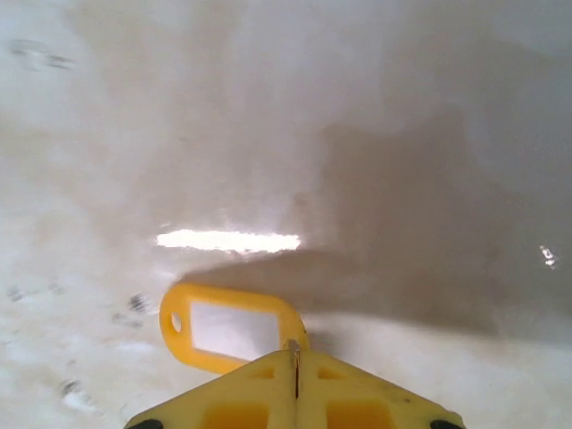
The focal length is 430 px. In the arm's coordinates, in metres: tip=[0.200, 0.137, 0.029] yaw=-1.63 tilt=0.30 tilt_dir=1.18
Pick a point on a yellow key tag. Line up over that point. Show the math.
Yellow key tag: at (225, 328)
Spot straight below the gripper: (319, 322)
Error right in the image ≈ -0.025 m
Error up in the image ≈ -0.004 m
Image right, in the arm's axes = (cos(yaw), sin(yaw)) = (cos(-1.63), sin(-1.63)) = (-0.059, -0.998)
Image up, in the arm's axes = (-sin(yaw), cos(yaw)) = (0.998, -0.059)
Move = error right × image right + error up × image up = -0.025 × (-0.059, -0.998) + (-0.004) × (0.998, -0.059) = (-0.003, 0.025) m
Target = tip + move = (0.200, 0.137) + (-0.003, 0.025) = (0.197, 0.162) m
Length of the move = √((-0.003)² + 0.025²) = 0.025 m
Lined up before the move (within 0.02 m)? 0.025 ≥ 0.02, so no
